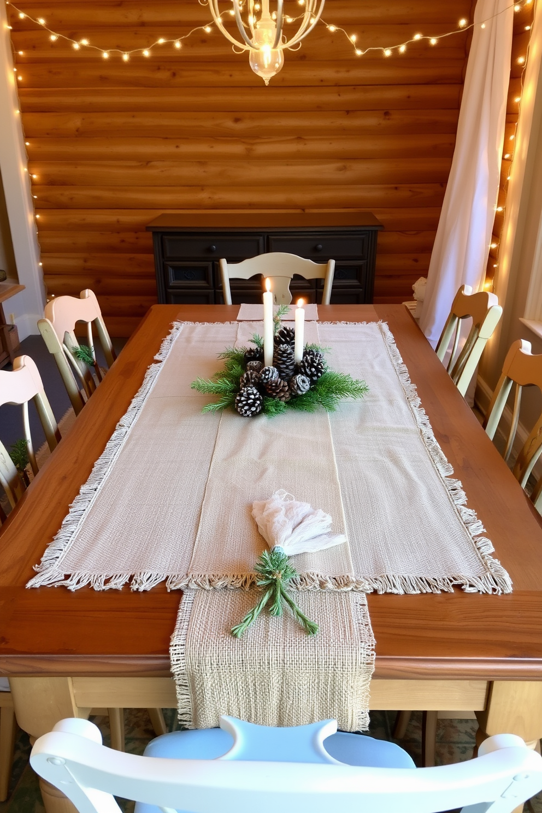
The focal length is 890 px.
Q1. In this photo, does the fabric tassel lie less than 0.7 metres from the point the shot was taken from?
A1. No

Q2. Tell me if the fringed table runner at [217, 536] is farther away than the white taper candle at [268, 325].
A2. No

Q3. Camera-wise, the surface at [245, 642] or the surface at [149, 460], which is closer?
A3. The surface at [245, 642]

